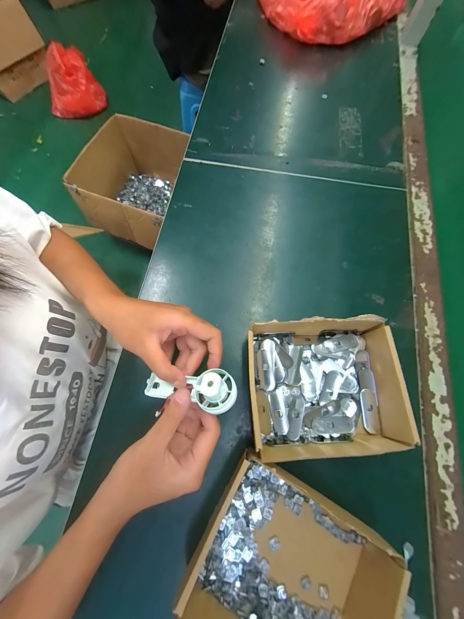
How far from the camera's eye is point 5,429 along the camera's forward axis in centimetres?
19.6

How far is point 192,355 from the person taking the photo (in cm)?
24.4

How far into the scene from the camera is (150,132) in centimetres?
101.3

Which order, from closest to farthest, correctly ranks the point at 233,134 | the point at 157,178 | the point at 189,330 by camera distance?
the point at 189,330, the point at 233,134, the point at 157,178

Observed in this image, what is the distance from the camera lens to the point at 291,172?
0.407 m

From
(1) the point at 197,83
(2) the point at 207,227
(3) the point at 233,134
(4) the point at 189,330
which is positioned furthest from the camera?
(1) the point at 197,83

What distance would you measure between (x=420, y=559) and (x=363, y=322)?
257 mm

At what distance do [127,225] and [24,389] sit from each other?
0.881 metres

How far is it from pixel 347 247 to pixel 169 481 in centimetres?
37.7

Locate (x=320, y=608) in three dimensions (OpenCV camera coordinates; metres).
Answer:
(0.089, 0.300, 0.226)

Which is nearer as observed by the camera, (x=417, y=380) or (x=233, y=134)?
(x=417, y=380)

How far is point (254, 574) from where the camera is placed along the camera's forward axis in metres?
0.232

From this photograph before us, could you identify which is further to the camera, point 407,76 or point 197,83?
point 197,83

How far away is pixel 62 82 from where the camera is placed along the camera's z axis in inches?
50.93

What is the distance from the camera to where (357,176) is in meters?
0.395

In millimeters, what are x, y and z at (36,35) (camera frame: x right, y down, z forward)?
(-1152, -1611, 1321)

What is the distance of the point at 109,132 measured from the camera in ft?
3.418

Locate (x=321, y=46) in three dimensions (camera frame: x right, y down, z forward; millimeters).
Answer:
(199, -585, 500)

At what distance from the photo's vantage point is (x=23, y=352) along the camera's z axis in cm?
21.4

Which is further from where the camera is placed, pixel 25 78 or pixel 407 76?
pixel 25 78

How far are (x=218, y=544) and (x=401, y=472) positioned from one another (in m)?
0.223

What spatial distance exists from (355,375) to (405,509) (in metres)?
0.150

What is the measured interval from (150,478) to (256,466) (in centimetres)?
11.9
